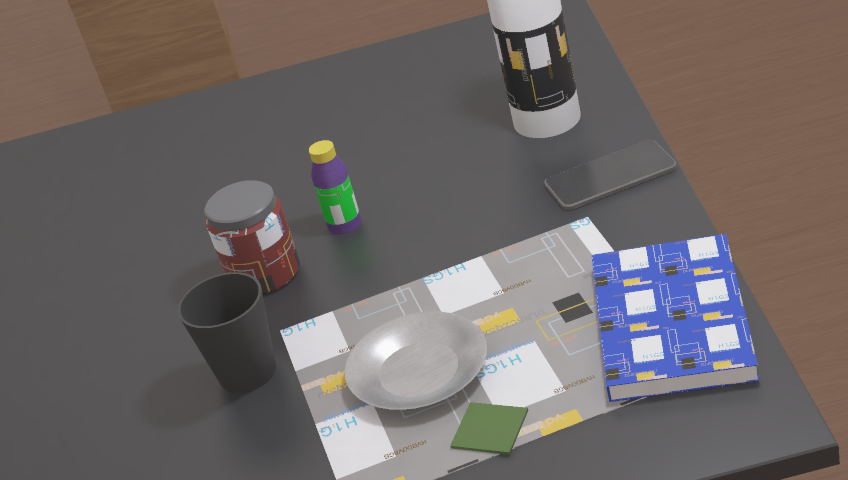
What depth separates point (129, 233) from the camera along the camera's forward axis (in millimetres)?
1850

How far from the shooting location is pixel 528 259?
1618 millimetres

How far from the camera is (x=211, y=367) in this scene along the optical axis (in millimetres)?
1529

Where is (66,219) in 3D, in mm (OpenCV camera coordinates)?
(-480, -28, 1912)

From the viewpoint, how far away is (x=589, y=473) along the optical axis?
1.336 metres

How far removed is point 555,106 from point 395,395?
0.498 metres

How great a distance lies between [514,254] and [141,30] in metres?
2.180

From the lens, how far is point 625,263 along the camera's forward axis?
1.539m

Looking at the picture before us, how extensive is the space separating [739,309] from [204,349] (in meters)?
0.556

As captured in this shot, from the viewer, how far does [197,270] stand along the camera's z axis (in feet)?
5.733

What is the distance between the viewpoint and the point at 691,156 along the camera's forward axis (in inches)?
127.63

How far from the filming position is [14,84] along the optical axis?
4.320 meters

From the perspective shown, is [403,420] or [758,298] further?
[758,298]

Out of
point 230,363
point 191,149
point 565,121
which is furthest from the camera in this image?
point 191,149

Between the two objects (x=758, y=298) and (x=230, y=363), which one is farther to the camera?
(x=758, y=298)

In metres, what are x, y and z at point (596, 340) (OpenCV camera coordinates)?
(0.180, 0.105, 1.482)

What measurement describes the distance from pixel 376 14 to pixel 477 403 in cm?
285.8
